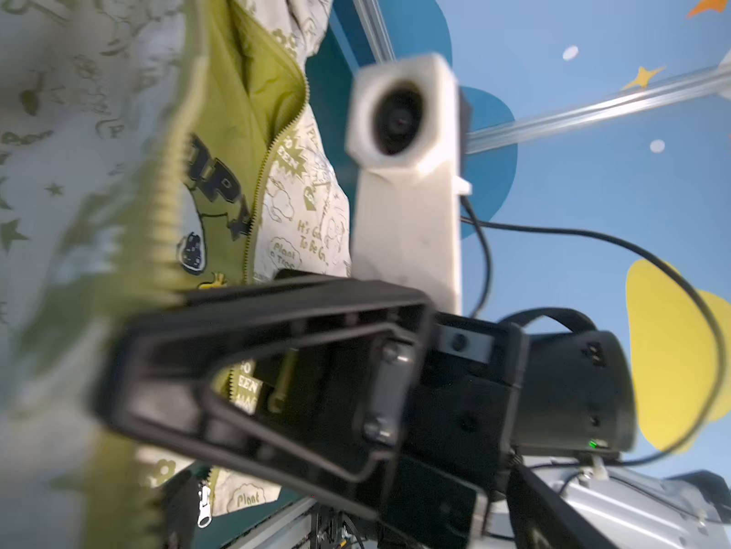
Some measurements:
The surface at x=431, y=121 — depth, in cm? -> Looks like 9.9 cm.
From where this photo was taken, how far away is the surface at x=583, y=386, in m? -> The depth is 0.140 m.
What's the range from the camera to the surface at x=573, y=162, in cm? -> Maybe 76.7 cm.
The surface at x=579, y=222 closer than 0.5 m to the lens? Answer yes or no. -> no
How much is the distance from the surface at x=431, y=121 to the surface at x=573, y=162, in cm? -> ~83.5 cm
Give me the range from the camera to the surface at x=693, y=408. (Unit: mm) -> It's 602 mm away.
